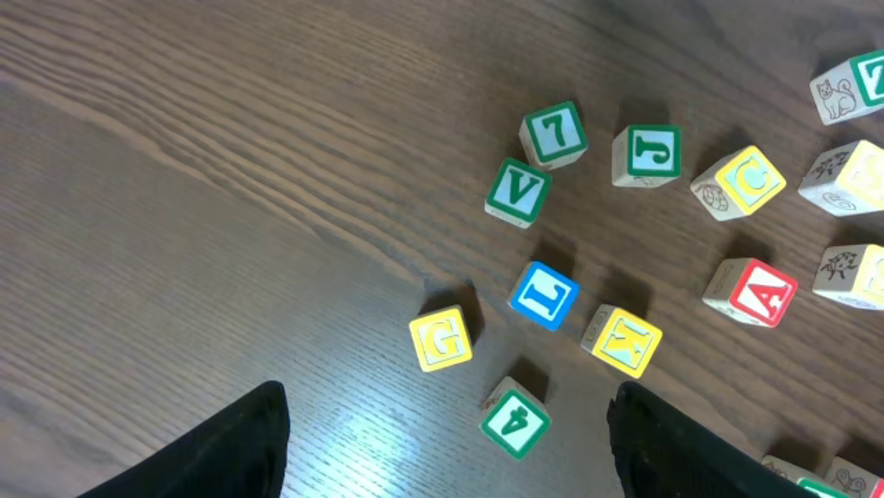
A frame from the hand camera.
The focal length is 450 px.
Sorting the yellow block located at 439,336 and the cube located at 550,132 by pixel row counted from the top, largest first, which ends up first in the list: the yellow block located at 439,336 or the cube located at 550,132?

the yellow block

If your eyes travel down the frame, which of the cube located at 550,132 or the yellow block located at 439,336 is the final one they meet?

the yellow block

